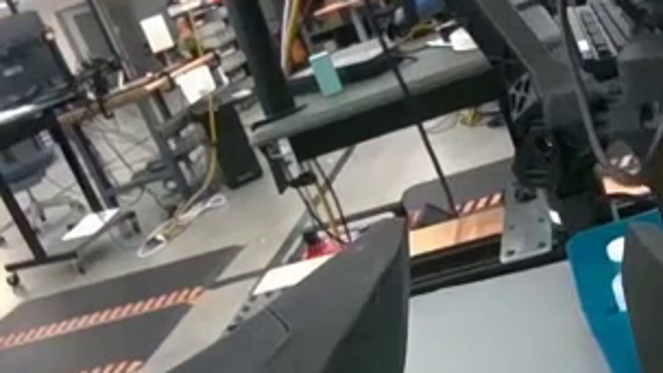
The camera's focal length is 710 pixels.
camera-to-spot at pixel 186,40 distance ... 4.72 m
the spot at pixel 640,330 depth from viewpoint ... 0.10 m
depth reading for the spot at pixel 417,97 ... 0.98 m
closer to viewer the spot at pixel 592,155 vs the spot at pixel 140,352 ... The spot at pixel 592,155
depth reading for the spot at pixel 171,162 ... 4.70 m
